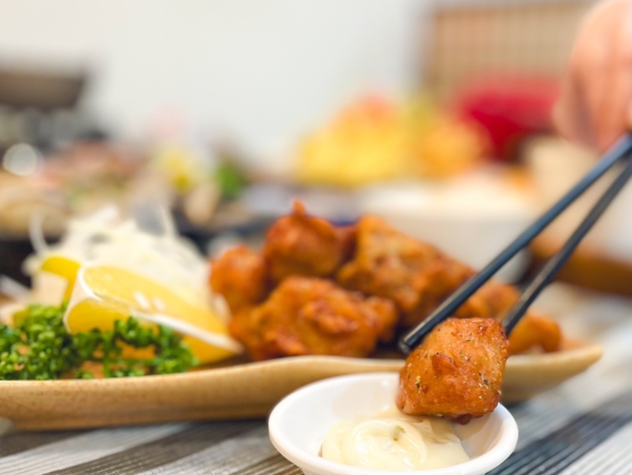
How far does the camera sit from the shredded cabbage (mm)? Roughly 352 mm
